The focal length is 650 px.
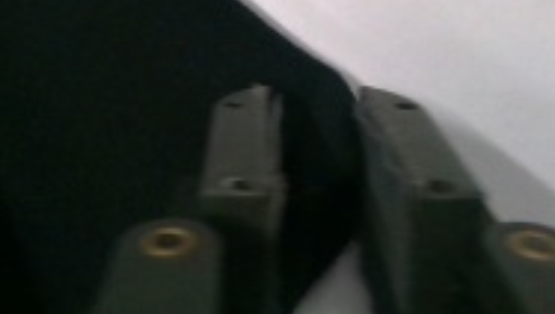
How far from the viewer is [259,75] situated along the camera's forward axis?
3.89 inches

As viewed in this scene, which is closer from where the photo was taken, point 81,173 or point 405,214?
point 405,214

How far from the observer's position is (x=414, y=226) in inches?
2.81

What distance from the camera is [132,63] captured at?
106mm

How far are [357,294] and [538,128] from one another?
43mm

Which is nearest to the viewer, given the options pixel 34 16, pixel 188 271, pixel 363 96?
pixel 188 271

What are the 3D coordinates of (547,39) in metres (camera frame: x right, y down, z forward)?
(0.047, -0.021, 0.113)

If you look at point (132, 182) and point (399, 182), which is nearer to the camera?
point (399, 182)

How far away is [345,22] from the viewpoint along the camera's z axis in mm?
121

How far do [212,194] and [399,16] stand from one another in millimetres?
63

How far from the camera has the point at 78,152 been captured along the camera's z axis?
10.0 cm

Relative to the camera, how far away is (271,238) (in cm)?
7.3

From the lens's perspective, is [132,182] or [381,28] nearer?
[132,182]

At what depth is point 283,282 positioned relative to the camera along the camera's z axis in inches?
3.57

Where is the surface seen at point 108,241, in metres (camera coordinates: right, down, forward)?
(-0.025, 0.012, 0.095)

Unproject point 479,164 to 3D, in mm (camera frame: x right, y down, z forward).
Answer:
(34, 1, 110)

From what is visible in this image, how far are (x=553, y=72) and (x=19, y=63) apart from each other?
0.092 meters

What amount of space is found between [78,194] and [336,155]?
39 millimetres

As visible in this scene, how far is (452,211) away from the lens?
71mm

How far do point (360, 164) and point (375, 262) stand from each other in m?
0.014

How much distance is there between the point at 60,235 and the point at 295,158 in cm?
3.7

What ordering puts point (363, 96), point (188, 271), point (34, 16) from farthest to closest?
point (34, 16), point (363, 96), point (188, 271)

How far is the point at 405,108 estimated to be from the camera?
0.293 feet
